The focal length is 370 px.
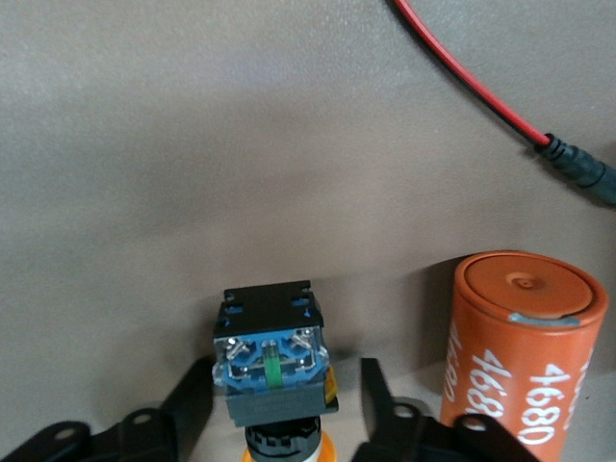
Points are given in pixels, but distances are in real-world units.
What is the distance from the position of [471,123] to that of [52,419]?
0.196m

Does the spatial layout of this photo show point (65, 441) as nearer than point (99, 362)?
Yes

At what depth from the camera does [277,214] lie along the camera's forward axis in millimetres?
127

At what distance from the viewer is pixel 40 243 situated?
122 millimetres

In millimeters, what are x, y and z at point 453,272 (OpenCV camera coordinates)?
(56, 15, 145)

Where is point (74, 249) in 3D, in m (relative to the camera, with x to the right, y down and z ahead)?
(-0.079, 0.005, 0.124)

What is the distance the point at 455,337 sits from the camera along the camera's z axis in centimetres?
13.2

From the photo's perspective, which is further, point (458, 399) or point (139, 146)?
point (458, 399)

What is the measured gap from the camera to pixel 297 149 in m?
0.119

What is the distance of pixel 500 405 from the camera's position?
12.2 centimetres

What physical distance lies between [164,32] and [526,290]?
0.135m

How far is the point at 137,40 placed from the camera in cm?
10.2

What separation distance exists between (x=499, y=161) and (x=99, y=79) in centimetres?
12.8

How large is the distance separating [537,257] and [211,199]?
0.392 ft

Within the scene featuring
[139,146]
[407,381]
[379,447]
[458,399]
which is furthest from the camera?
[407,381]

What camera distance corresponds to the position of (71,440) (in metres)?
0.100

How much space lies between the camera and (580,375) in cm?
11.7

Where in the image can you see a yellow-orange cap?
(329,449)
